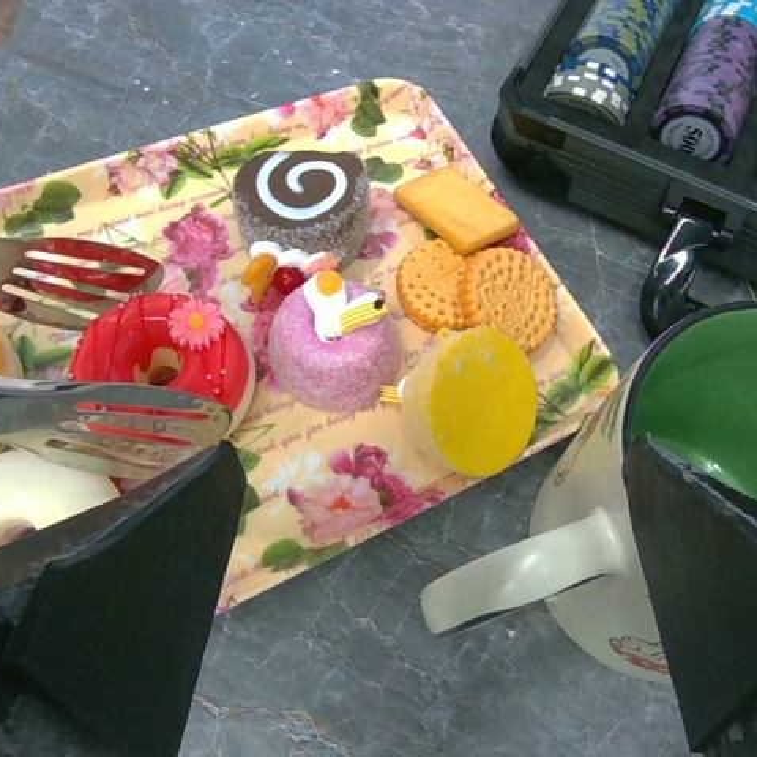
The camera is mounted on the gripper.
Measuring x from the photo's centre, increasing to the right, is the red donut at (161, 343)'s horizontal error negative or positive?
Negative.

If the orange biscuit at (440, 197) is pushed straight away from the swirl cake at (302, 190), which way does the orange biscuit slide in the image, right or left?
Right.

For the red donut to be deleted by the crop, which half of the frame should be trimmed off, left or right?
Left.

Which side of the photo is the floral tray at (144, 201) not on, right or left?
Right.

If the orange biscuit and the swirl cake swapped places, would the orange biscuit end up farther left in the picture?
Yes.

